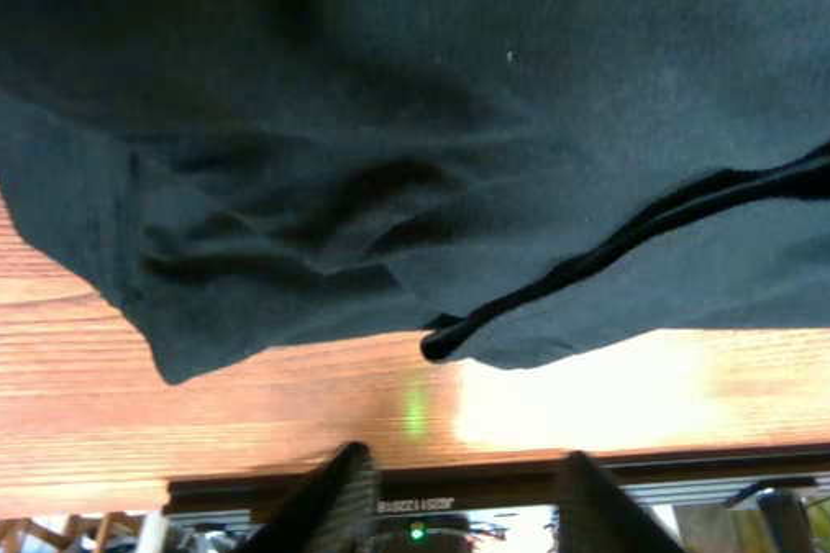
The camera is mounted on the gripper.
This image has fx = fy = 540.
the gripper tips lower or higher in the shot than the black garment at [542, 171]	lower
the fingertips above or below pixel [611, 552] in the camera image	above
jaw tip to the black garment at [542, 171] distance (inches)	3
